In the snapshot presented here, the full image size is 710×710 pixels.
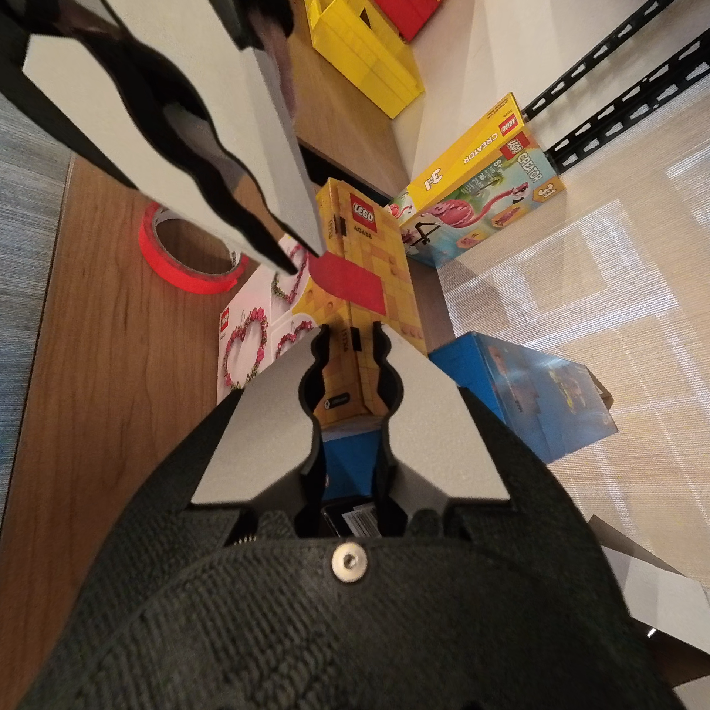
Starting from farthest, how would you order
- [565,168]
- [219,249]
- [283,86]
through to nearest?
[565,168] → [219,249] → [283,86]

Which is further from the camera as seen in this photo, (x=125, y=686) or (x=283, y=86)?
(x=283, y=86)

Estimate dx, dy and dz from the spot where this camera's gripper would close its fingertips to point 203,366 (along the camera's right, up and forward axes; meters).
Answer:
(-0.139, -0.024, 0.123)

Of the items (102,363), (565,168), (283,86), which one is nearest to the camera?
(283,86)

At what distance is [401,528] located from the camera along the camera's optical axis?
0.202m

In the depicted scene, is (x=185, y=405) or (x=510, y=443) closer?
(x=510, y=443)

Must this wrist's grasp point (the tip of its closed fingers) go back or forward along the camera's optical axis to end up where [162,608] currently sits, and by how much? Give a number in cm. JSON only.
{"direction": "back", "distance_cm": 10.8}

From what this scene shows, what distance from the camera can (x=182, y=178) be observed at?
0.350 ft

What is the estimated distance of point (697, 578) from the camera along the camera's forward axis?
1.290 ft

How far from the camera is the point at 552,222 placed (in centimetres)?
51.8

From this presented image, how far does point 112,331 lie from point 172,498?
239 mm

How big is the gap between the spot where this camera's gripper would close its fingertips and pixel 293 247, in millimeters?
80

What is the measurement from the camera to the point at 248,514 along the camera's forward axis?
6.2cm

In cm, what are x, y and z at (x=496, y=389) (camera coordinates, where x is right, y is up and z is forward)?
(7.2, -1.7, 15.2)

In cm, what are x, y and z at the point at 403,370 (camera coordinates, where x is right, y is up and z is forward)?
(1.7, -0.5, 10.3)

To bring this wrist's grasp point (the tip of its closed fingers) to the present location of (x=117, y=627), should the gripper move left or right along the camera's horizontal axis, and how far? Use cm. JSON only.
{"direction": "left", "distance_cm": 3.5}

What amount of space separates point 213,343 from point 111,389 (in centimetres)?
8.8

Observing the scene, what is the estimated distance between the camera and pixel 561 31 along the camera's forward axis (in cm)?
53.8

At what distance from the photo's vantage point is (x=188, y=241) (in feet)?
1.010

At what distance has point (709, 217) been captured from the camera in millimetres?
384

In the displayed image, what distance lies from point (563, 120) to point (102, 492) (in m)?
0.803

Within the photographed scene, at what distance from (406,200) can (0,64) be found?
1.643ft

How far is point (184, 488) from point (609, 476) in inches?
23.77

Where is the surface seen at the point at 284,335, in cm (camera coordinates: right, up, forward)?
(-4.5, 1.2, 18.7)

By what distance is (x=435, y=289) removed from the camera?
0.650 m

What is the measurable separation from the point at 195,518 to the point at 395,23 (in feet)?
3.743

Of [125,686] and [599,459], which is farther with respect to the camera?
[599,459]
